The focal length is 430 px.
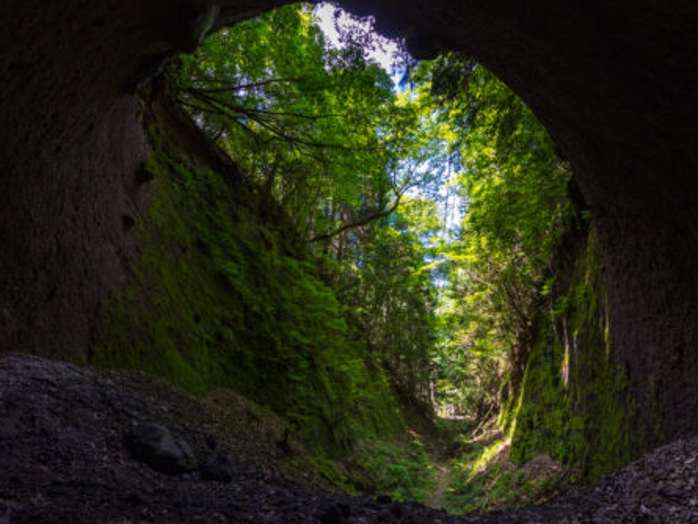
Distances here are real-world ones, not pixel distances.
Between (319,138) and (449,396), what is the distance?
83.2ft

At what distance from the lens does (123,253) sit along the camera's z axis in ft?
18.5

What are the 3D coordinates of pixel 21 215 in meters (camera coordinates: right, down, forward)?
(-3.11, -0.45, 3.93)

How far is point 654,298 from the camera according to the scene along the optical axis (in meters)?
4.18

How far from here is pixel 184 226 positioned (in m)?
7.14

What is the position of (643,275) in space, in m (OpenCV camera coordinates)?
(2.83, 0.11, 4.26)

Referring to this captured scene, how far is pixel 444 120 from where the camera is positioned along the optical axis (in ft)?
23.6

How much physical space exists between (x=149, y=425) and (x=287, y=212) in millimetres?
8265

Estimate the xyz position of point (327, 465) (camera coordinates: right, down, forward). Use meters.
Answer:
(-0.34, 2.96, 6.48)

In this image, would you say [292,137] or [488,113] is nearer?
[488,113]

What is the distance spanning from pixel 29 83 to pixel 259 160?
7519 millimetres

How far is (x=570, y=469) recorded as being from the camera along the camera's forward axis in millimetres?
6045

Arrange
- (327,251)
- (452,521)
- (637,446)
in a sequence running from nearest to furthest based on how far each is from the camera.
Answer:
(452,521)
(637,446)
(327,251)

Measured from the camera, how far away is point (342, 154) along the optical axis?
7772mm

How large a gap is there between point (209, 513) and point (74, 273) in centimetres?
339

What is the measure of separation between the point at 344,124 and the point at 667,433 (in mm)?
5683

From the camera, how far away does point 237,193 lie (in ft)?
30.0

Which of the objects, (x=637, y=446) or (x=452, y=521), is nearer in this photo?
(x=452, y=521)

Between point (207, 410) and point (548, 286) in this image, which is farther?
point (548, 286)

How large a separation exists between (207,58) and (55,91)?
9.90ft

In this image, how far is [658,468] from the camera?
3556 millimetres

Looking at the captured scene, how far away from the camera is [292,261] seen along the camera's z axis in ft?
28.2

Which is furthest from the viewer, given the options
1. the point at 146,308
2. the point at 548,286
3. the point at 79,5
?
the point at 548,286
